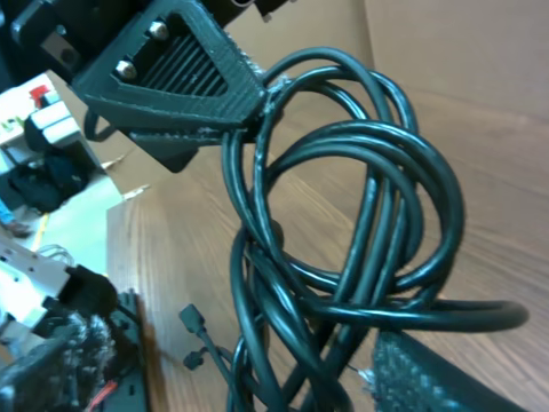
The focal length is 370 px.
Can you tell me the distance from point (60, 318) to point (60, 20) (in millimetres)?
332

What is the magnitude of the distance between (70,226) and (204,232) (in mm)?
2742

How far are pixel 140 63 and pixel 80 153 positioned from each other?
359.3 centimetres

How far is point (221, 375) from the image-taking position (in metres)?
0.448

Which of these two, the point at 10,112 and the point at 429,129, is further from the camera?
the point at 10,112

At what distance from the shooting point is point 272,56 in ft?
3.176

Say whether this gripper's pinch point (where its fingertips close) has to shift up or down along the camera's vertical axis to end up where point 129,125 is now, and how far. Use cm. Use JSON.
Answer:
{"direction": "up", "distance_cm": 6.9}

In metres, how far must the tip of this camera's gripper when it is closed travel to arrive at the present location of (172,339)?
0.467

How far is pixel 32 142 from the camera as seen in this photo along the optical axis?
1346 millimetres

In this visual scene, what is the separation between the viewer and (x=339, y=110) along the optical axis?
3.152ft

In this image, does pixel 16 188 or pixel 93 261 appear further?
pixel 16 188

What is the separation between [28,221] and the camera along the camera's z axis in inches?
129.55

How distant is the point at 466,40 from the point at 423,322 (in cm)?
78.1

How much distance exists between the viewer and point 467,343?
394 millimetres

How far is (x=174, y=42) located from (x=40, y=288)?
1.099 ft

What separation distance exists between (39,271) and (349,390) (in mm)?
350

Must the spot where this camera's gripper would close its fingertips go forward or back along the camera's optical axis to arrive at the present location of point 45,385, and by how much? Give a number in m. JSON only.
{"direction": "back", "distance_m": 0.032}

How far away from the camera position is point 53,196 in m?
3.219

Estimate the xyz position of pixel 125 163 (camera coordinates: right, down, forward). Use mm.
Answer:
(-383, -110, 921)

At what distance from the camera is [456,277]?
0.461 m

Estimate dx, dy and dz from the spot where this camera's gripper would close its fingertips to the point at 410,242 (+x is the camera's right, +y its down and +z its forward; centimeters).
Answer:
(4.7, -2.4, 1.5)

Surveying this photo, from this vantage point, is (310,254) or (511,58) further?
(511,58)

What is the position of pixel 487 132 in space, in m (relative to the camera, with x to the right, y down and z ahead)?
(0.372, -0.129, 0.680)

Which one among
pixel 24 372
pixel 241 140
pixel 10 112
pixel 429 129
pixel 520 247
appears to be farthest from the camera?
pixel 10 112

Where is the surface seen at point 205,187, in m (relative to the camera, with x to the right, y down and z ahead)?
(-0.162, -0.044, 0.853)

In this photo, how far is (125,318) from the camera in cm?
53.1

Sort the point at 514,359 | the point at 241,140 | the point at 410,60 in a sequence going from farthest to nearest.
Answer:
the point at 410,60
the point at 514,359
the point at 241,140
